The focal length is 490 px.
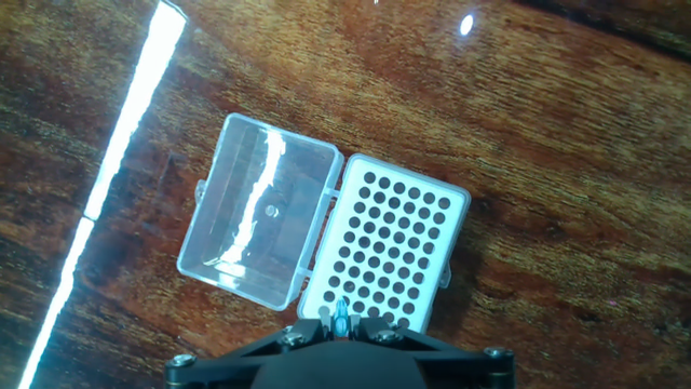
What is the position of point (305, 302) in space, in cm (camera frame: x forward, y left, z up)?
(32.9, 2.9, -7.6)

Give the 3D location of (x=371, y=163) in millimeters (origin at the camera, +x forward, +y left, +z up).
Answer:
(326, -16, 18)

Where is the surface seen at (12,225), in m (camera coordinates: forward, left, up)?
(0.393, 0.270, -0.028)

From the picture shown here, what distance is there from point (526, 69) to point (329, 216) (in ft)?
0.622

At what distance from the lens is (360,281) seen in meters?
0.325

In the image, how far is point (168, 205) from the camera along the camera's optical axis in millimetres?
388

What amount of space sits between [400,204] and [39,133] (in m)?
0.294

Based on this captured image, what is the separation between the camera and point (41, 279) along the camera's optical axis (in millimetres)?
392

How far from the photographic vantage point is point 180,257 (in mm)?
356

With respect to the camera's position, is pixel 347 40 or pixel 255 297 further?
pixel 347 40

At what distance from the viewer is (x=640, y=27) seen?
37.5cm

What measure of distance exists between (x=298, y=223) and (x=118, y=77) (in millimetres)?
185

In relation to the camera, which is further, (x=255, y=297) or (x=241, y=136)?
(x=241, y=136)

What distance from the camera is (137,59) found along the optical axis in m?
0.389

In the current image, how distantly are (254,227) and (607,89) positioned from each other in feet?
0.959

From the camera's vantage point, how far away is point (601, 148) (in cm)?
37.6

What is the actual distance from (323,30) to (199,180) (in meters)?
0.152

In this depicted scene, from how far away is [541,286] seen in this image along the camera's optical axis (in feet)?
1.239

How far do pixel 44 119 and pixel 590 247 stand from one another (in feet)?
1.444

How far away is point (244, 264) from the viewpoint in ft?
1.251

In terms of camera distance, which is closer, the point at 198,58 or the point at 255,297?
the point at 255,297
